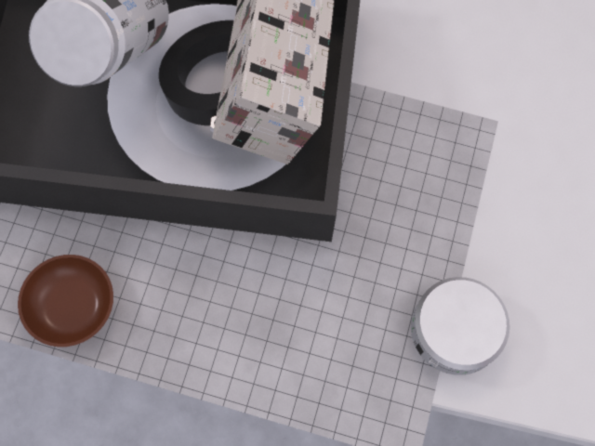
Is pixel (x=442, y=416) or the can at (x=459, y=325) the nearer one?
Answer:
Of pixel (x=442, y=416) and the can at (x=459, y=325), the shallower in depth is the can at (x=459, y=325).
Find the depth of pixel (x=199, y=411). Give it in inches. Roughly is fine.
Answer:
From the lens, pixel (x=199, y=411) is about 60 inches away.
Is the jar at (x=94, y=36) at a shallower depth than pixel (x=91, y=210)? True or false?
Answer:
True
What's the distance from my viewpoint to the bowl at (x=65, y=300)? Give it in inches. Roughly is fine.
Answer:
Looking through the camera, the bowl at (x=65, y=300) is about 31 inches away.
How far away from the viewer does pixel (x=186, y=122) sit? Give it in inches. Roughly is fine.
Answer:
The photo places pixel (x=186, y=122) at a depth of 33 inches.
